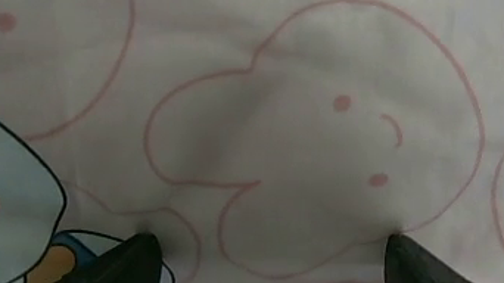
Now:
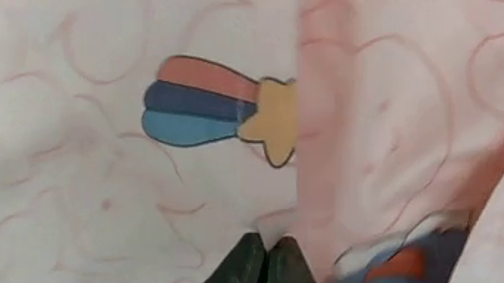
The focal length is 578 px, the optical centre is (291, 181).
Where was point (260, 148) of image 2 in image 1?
out of view
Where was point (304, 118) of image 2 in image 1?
out of view
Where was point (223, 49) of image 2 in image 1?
out of view
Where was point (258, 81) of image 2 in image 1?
out of view
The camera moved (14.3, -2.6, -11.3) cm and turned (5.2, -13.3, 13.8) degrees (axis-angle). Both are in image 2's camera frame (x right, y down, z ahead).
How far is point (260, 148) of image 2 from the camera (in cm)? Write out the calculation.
In image 1: out of view, so can't triangulate
Depth by eye: about 19.2 cm
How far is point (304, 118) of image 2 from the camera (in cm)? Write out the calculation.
In image 1: out of view, so can't triangulate
Depth by eye: about 18.7 cm
